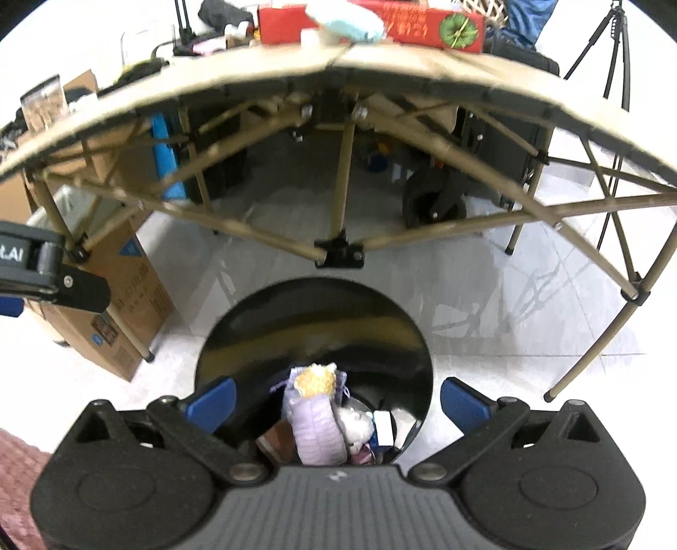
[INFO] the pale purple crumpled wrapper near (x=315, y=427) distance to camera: 35.5 cm
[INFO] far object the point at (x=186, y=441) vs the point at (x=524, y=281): the point at (x=524, y=281)
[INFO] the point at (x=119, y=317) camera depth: 46.6 cm
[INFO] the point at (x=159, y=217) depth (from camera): 91.6 cm
